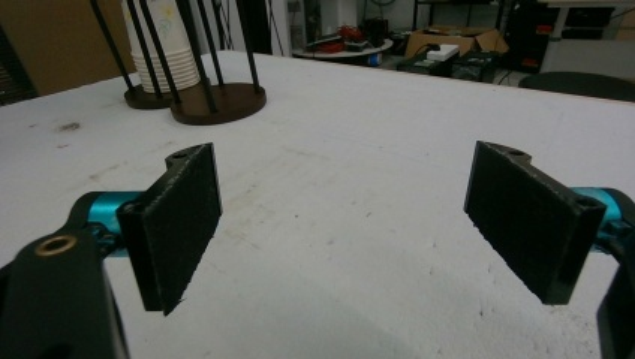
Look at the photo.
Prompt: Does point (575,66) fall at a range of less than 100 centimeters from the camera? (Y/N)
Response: N

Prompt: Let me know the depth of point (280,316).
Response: Somewhere near 14.5 centimeters.

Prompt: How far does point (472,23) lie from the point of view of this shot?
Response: Maybe 275.9 centimeters.

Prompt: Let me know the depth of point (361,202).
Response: 21.0 centimeters from the camera.

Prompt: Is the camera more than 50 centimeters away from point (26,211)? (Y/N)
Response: N

